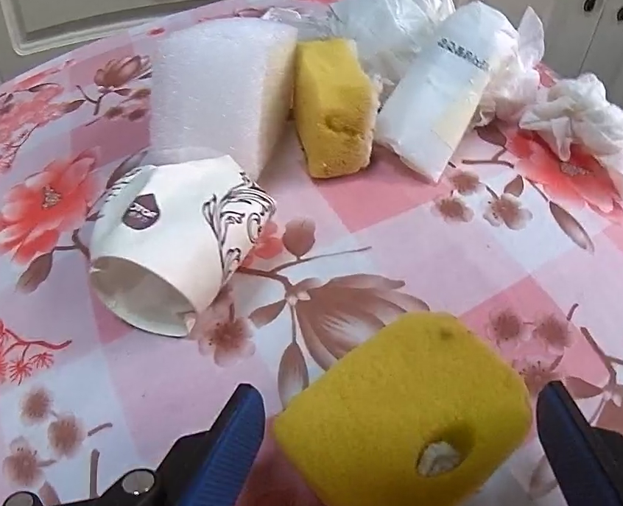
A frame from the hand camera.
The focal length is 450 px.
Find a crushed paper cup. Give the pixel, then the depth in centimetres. (x=180, y=248), 14 centimeters
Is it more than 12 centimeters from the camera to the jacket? The camera can't see the jacket from here.
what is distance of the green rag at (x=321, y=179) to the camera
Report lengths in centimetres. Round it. This image doesn't seem to have a green rag in it.
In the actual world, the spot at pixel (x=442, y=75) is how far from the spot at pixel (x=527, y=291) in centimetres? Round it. Looks like 11 centimeters.
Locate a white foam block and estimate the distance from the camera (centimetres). (x=217, y=101), 18 centimeters
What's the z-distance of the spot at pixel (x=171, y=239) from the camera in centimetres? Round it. 14 centimeters.
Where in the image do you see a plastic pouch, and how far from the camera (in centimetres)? (x=442, y=101), 20 centimeters
